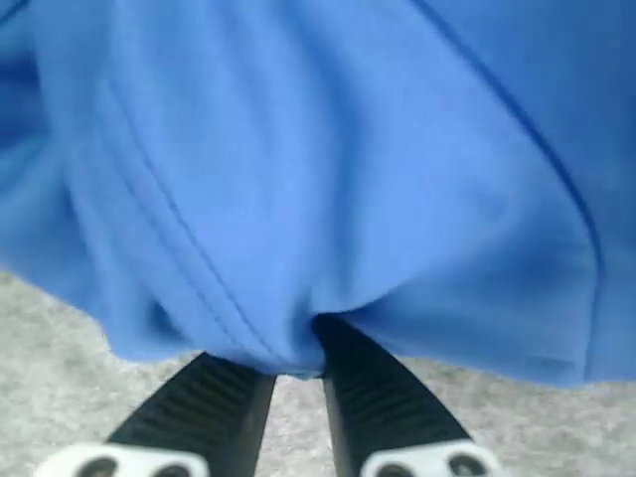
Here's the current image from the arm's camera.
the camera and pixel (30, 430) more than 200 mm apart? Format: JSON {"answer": false}
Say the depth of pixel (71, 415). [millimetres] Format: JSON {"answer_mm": 143}
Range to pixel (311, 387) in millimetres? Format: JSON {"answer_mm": 131}
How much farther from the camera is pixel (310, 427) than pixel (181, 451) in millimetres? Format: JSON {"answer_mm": 62}
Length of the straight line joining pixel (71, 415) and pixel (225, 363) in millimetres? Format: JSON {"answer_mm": 75}
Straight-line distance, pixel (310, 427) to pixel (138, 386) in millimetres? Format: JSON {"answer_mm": 54}
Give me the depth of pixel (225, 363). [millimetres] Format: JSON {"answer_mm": 104}
